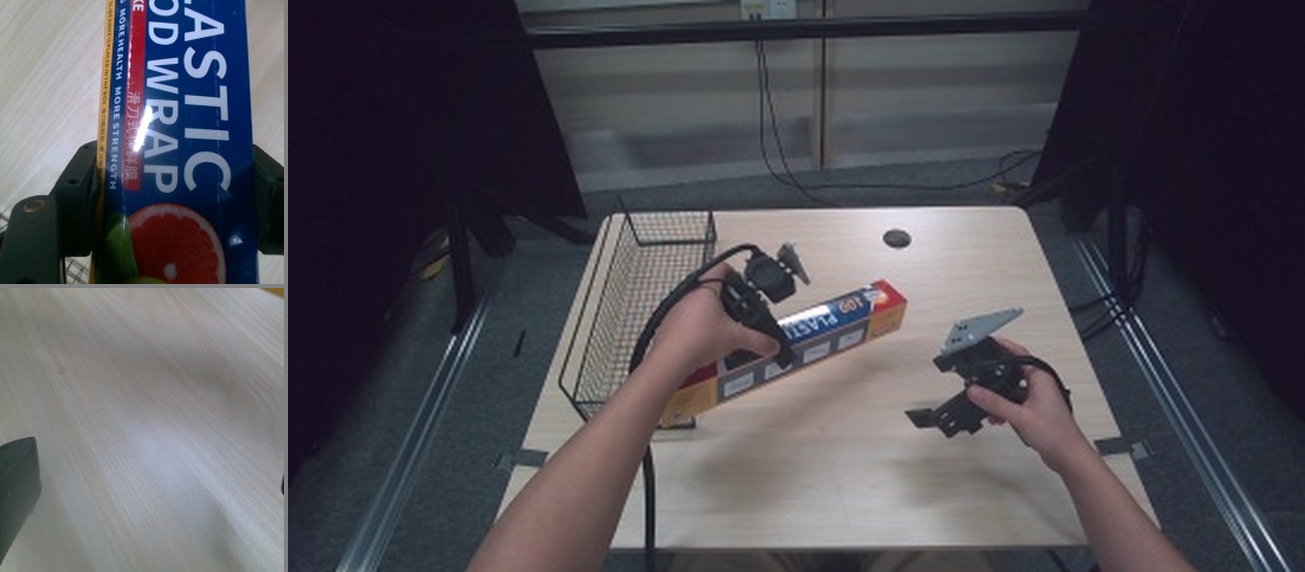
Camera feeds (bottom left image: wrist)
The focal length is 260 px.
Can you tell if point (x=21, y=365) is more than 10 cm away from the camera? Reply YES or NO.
YES
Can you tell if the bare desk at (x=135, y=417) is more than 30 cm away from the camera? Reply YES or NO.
NO
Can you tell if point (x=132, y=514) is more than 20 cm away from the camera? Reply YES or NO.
NO
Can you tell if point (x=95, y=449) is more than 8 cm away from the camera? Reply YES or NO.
YES
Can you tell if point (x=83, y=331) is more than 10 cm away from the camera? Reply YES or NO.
YES
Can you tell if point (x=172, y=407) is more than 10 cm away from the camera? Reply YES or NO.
YES
